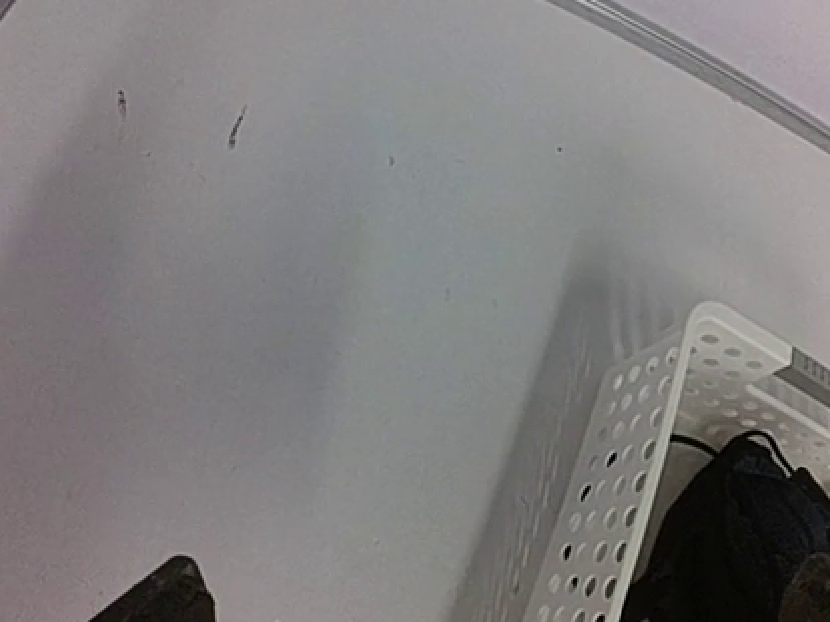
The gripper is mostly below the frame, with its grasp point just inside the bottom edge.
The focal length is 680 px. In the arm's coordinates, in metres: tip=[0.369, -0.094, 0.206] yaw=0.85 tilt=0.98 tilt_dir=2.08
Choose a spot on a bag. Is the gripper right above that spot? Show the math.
Bag: pixel (751, 517)
Going straight down, the gripper lands at: (292, 572)
Offset right in the picture ≈ 0.176 m
Offset up in the picture ≈ 0.023 m
Picture right, in the arm's axes = (cos(yaw), sin(yaw)) = (cos(0.85), sin(0.85)) = (0.660, 0.751)
Picture up, in the arm's axes = (-sin(yaw), cos(yaw)) = (-0.751, 0.660)
Move = offset right × picture right + offset up × picture up = 0.176 × (0.660, 0.751) + 0.023 × (-0.751, 0.660) = (0.099, 0.147) m
Target = tip + move = (0.369, -0.094) + (0.099, 0.147) = (0.468, 0.053) m
Length of the move = √(0.099² + 0.147²) = 0.177 m
Lined up (within 0.02 m)? 0.177 ≥ 0.02, so no
